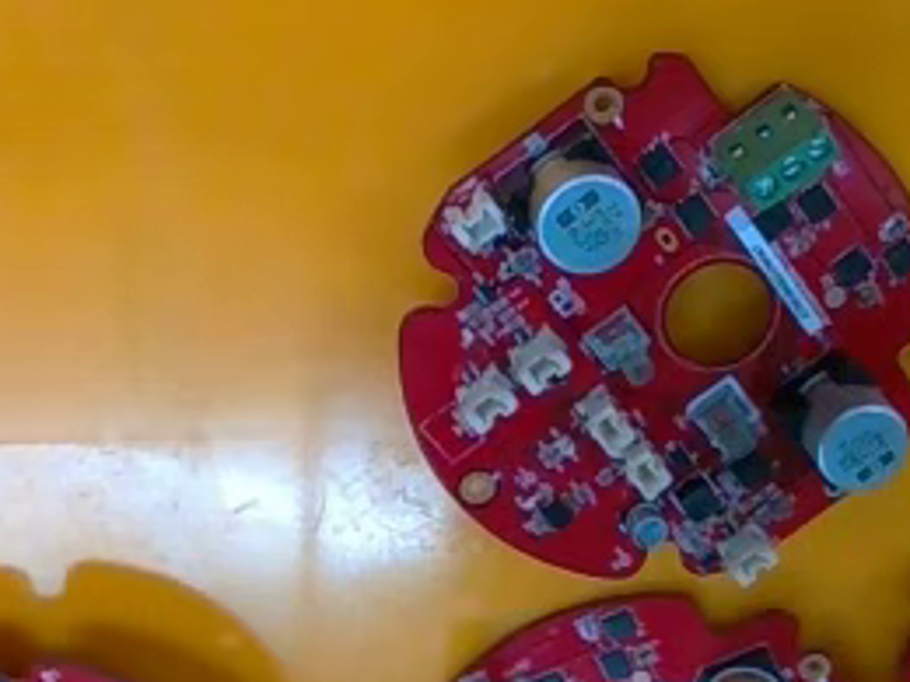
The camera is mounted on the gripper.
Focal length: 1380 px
### Along the viewing direction, how far away is the circuit boards (mm)? Return JSON.
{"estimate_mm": 230}

### Tell me how wide the circuit boards is. Use mm. Return JSON.
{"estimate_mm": 90}

